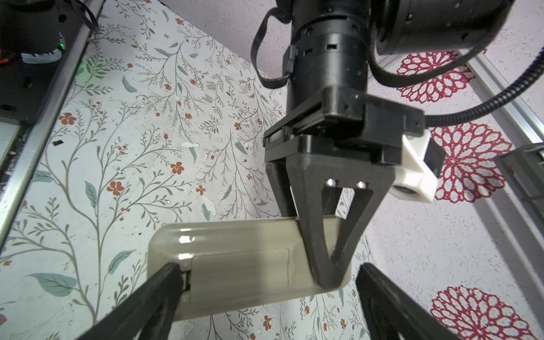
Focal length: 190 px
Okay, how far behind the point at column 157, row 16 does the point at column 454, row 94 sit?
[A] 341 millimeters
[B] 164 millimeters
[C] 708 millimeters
B
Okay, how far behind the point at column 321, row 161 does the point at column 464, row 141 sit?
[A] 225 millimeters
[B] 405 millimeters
B
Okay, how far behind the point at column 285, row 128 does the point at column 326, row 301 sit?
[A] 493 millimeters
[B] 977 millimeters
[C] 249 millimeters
C
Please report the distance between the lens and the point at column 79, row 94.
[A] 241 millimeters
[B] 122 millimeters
A
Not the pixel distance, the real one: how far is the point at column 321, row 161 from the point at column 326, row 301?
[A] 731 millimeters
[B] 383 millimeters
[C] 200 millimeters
B
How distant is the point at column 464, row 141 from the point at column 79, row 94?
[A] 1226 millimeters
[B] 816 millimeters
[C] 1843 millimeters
B
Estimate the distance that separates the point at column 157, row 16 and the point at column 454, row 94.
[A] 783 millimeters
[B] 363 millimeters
A
